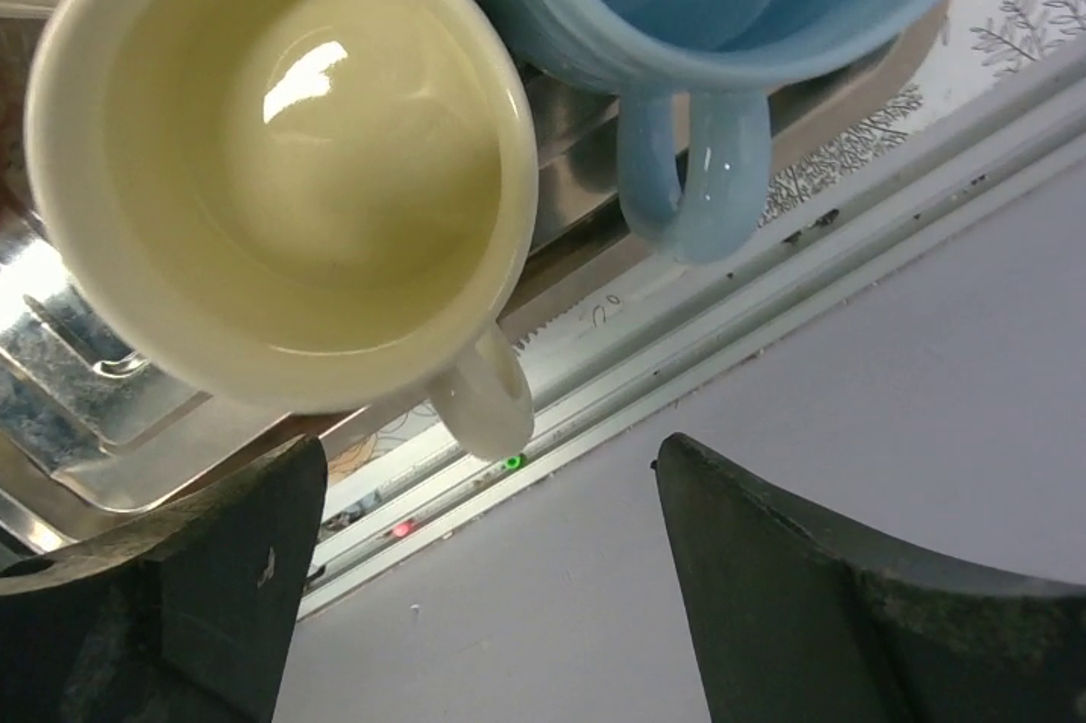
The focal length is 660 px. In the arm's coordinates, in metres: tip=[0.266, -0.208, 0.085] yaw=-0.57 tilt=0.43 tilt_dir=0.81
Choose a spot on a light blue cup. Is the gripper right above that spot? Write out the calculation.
Light blue cup: at (640, 47)
Spot straight below the gripper: (486, 427)
Offset right in the picture ≈ 0.027 m
Offset up in the picture ≈ 0.082 m
Picture right, in the arm's axes = (cos(yaw), sin(yaw)) = (cos(-0.57), sin(-0.57)) = (0.842, -0.540)
Picture up, in the arm's axes = (-sin(yaw), cos(yaw)) = (0.540, 0.842)
Move = offset right · picture right + offset up · picture up = 0.027 · (0.842, -0.540) + 0.082 · (0.540, 0.842) = (0.067, 0.054) m
Goal = tip + move = (0.266, -0.208) + (0.067, 0.054) = (0.333, -0.154) m
Length of the move = √(0.067² + 0.054²) = 0.086 m
Lined up (within 0.02 m)? 0.086 ≥ 0.02, so no
